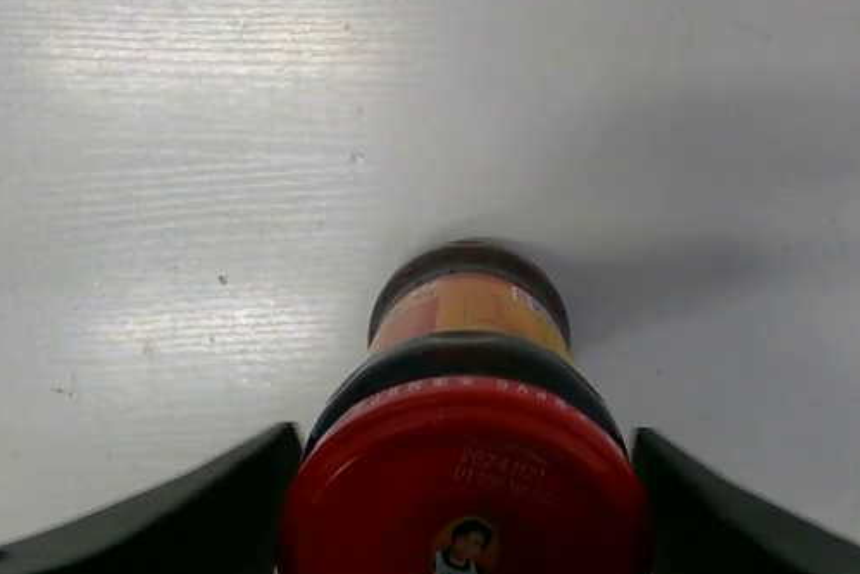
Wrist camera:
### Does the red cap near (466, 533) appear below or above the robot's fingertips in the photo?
below

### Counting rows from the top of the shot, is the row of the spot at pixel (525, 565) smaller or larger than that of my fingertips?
larger

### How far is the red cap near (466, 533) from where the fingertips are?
4.2 centimeters

